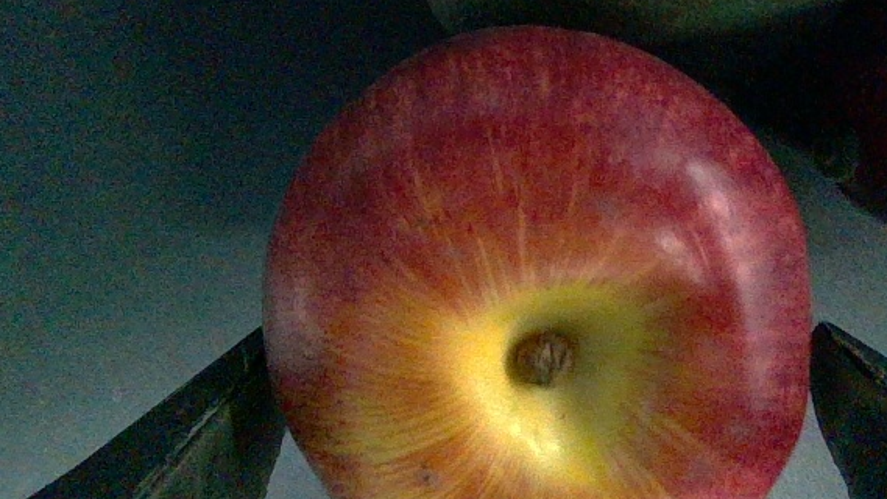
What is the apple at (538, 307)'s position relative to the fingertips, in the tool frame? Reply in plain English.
Relative to the gripper's fingertips, the apple at (538, 307) is positioned 0.1 inches to the left, 1.0 inches up and 0.8 inches back.
